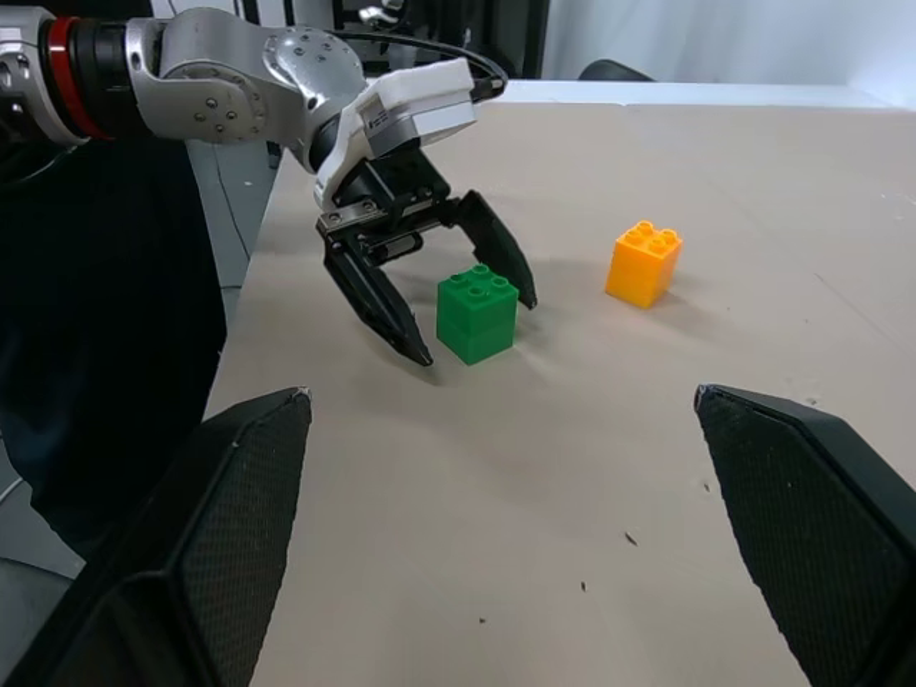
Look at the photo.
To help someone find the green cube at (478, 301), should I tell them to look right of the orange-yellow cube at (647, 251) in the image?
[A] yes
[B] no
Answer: B
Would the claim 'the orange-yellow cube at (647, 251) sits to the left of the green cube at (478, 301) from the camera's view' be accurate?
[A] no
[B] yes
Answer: A
